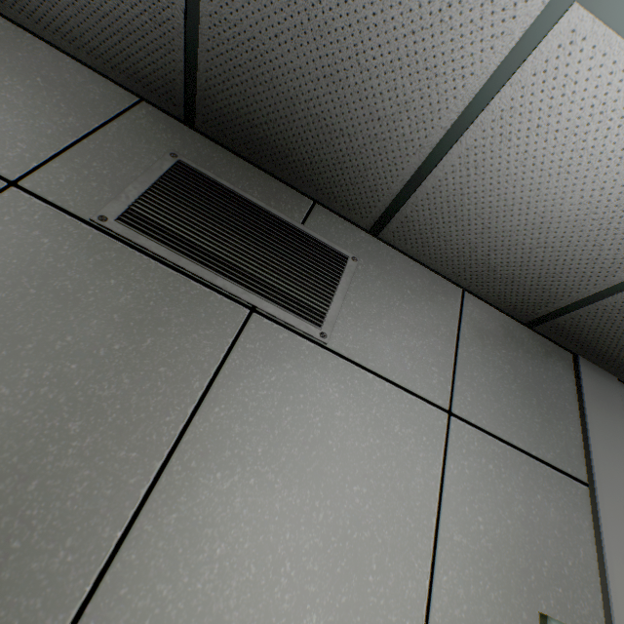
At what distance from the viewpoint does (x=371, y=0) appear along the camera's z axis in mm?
910

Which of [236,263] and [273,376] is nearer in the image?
[273,376]

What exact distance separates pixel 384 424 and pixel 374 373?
19cm

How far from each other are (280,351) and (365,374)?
1.17 feet

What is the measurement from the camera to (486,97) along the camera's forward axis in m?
1.01

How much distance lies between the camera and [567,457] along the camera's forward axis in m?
1.44

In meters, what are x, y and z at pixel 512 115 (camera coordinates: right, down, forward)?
(0.65, -0.64, 1.01)

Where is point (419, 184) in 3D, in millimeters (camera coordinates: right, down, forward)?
(451, -533, 1307)

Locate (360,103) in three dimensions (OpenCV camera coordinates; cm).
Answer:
(18, -76, 113)

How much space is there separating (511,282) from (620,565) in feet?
4.01

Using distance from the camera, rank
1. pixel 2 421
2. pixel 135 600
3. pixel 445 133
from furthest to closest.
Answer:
1. pixel 445 133
2. pixel 2 421
3. pixel 135 600

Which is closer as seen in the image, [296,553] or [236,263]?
[296,553]

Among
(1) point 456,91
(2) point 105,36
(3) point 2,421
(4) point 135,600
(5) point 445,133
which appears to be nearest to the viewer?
(4) point 135,600

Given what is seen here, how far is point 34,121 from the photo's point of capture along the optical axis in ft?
3.94

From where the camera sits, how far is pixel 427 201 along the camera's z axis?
4.39 ft

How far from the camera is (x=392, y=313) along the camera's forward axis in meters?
1.43

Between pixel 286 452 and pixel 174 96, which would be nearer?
pixel 286 452

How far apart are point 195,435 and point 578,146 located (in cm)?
152

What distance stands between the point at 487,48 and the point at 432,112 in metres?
0.21

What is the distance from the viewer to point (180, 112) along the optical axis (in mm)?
1409

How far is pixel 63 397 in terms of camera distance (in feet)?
2.86

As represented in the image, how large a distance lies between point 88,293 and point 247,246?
1.89 ft

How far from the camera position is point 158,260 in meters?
1.14
